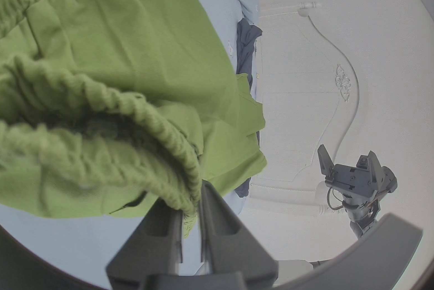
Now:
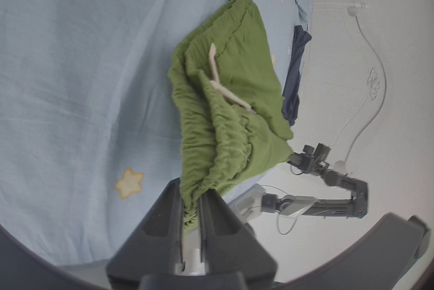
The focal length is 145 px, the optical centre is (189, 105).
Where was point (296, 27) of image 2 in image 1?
[239, 23]
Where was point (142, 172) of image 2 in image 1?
out of view
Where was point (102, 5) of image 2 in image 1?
out of view
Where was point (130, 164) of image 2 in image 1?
out of view
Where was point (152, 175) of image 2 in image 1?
out of view
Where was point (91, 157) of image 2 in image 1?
out of view
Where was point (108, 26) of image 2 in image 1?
out of view
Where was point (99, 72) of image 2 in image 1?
out of view
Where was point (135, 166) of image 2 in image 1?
out of view
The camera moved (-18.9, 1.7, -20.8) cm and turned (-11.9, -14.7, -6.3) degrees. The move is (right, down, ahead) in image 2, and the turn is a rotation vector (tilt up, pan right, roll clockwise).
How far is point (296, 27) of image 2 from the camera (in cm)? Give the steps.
Same point in image 1: (239, 23)
Lens distortion: too large to triangulate
Depth by eye ≈ 53.3 cm
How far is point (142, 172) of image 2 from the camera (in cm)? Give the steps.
Same point in image 1: out of view, so can't triangulate
Depth by eye ≈ 14.1 cm
